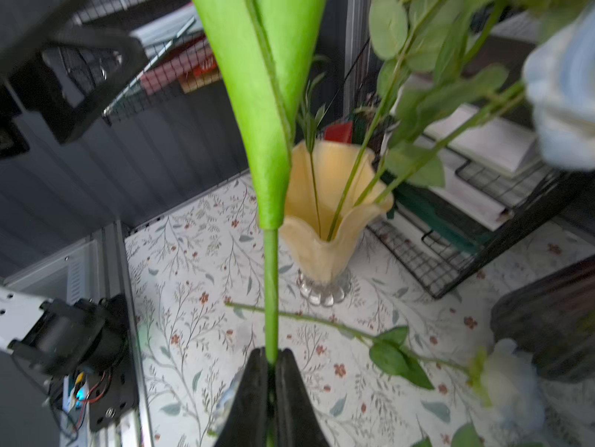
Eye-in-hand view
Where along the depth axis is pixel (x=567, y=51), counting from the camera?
Roughly 11.1 centimeters.
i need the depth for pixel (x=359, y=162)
Roughly 28.1 centimeters.
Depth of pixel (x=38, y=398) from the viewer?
Roughly 37.0 centimeters.
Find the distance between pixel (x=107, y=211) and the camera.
Roughly 55.2 centimeters.
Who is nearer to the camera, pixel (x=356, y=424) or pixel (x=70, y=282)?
Pixel (x=356, y=424).
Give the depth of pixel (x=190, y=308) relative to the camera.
Roughly 44.2 centimeters.
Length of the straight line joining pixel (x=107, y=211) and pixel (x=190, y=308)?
Roughly 32.7 centimeters.
